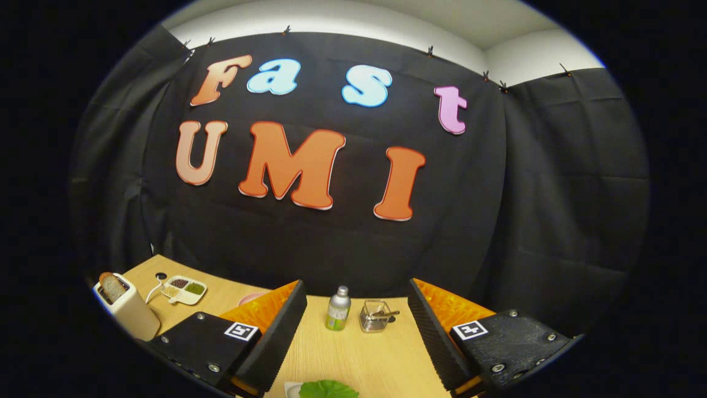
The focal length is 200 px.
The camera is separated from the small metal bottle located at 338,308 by 44.9 cm.
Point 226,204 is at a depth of 67.9 cm.
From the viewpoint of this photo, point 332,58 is 66.7 cm away.
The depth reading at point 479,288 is 76.9 cm.
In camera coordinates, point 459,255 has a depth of 77.8 cm.
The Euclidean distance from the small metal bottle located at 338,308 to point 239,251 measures 49.4 cm.
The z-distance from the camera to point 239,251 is 69.8 cm.
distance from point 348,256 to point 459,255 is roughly 49.2 cm
